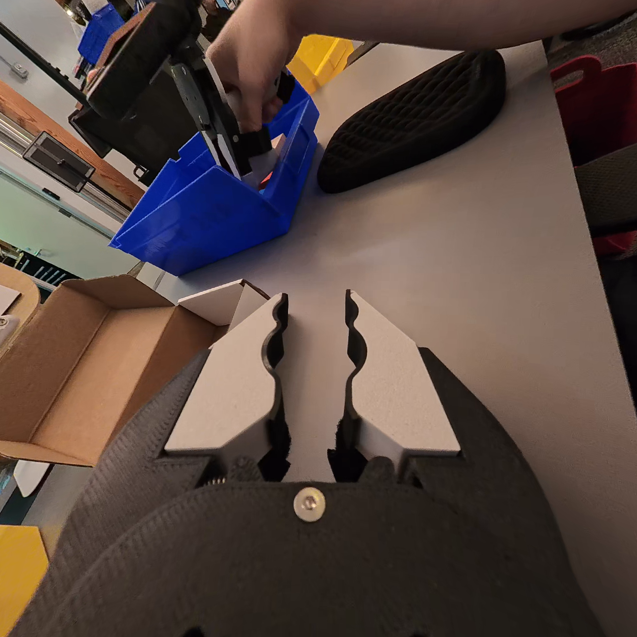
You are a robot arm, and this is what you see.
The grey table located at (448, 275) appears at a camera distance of 6.8 inches.
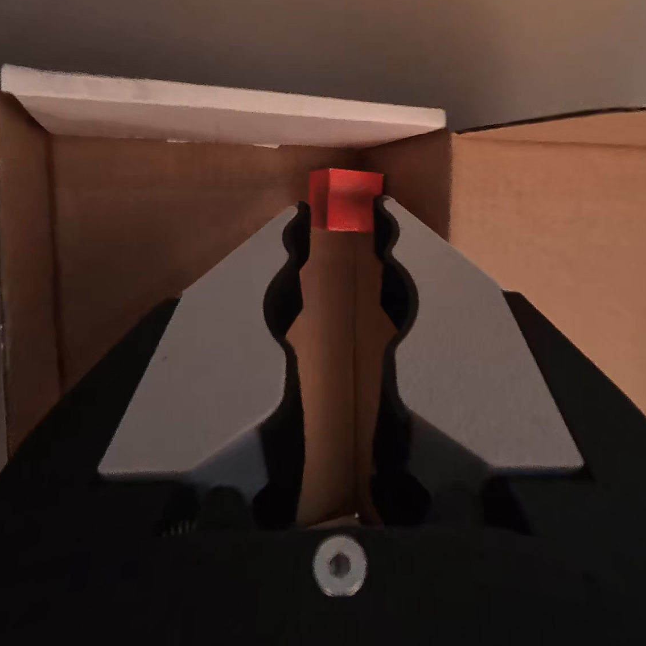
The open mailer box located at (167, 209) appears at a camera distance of 5.9 inches.
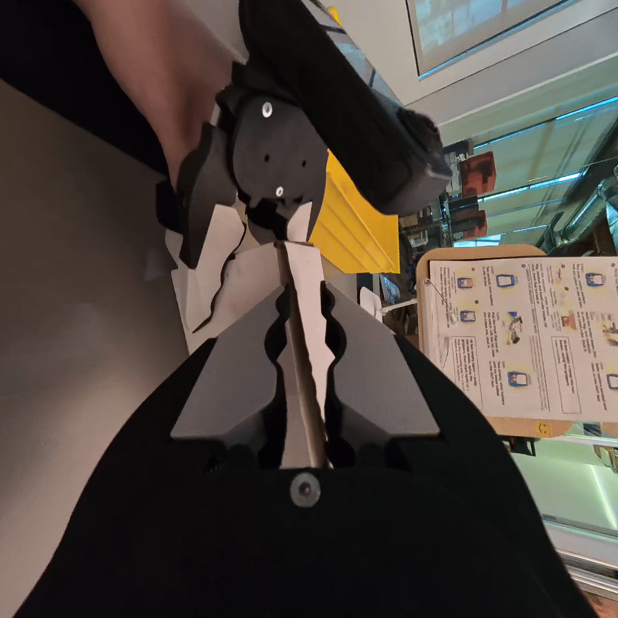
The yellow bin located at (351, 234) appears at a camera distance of 13.5 inches.
